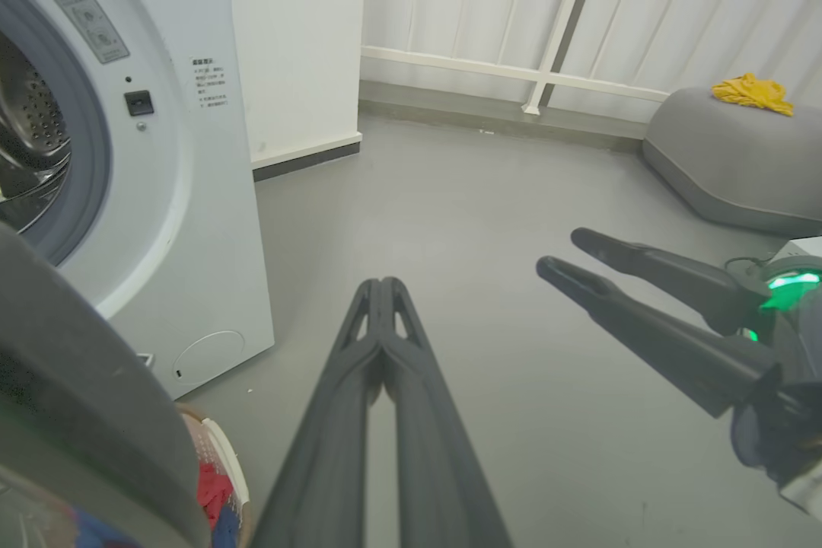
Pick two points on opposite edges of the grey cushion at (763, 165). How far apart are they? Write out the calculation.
Actual size ≈ 35.0 cm
Edges: (753, 227), (773, 112)
Size in pixels = sqrt((773 - 753)^2 + (227 - 112)^2) = 117 px
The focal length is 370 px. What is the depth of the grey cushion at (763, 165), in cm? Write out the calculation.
Depth = focal length * actual size / size in pixels = 370 * 35.0 / 117 = 110.7 cm
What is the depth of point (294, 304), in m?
0.799
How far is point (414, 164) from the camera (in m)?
1.332
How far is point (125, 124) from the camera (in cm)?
36.0
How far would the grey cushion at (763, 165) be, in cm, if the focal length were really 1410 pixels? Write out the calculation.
Depth = focal length * actual size / size in pixels = 1410 * 35.0 / 117 = 421.8 cm
